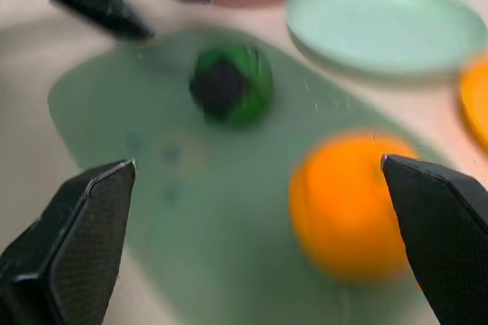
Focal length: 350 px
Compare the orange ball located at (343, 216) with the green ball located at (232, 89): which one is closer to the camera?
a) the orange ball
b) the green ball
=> a) the orange ball
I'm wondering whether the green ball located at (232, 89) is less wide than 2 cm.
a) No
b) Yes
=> a) No
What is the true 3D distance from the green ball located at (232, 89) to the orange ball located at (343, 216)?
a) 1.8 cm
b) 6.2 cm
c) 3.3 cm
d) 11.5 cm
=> d) 11.5 cm
